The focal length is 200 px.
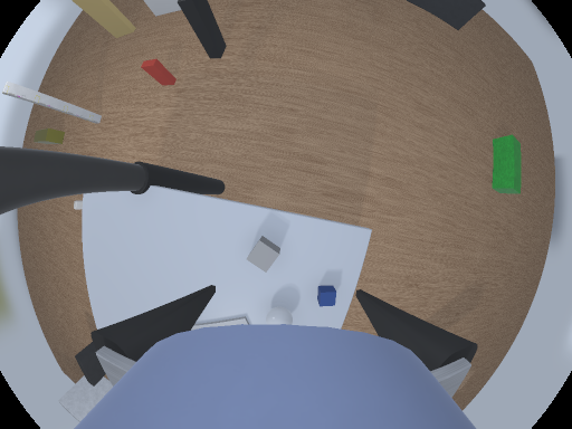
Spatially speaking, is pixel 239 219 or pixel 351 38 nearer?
pixel 239 219

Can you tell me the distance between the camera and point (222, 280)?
481mm

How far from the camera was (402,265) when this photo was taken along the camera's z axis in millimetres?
1188

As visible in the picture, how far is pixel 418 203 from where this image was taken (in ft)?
3.77

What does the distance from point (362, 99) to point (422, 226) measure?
3.049ft

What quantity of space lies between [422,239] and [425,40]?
176.0cm

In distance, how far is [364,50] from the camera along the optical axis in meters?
1.05

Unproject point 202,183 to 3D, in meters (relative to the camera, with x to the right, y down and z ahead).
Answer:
(-0.359, -0.133, 0.818)

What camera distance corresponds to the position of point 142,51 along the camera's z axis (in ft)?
3.41

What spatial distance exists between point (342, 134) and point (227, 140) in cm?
68.9

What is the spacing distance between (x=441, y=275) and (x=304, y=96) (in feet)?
5.33

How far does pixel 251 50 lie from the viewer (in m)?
1.06

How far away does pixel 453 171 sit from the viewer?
112.7 cm

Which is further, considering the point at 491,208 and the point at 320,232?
the point at 491,208

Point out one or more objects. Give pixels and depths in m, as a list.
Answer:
- block (326, 295): 0.443 m
- cube (264, 254): 0.421 m
- ball (279, 316): 0.430 m

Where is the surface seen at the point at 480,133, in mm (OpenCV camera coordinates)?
(1722, -715, 1091)

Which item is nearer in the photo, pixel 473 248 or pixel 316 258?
pixel 316 258

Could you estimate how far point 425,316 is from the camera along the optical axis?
1.23 m
